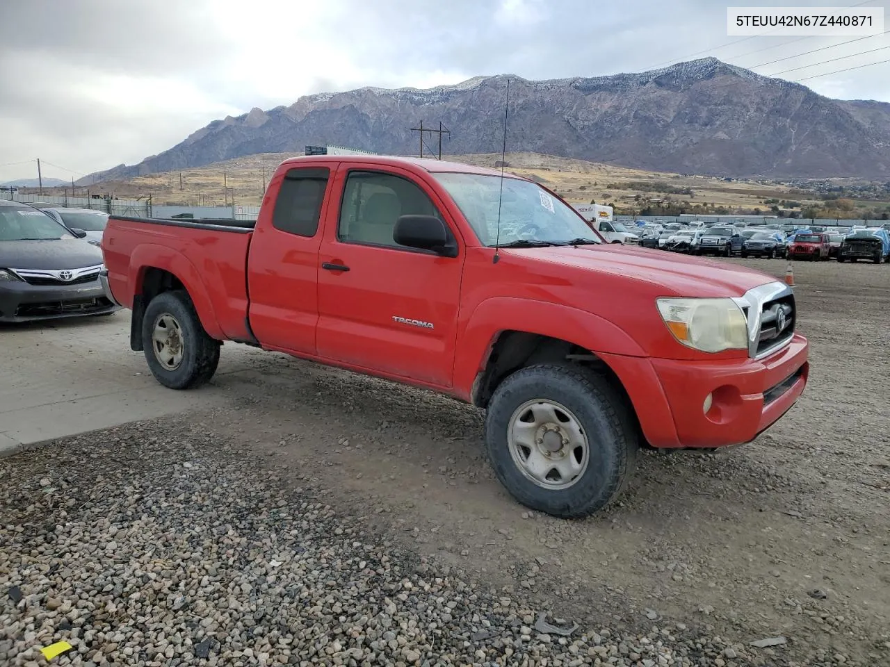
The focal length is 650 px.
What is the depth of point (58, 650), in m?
2.34
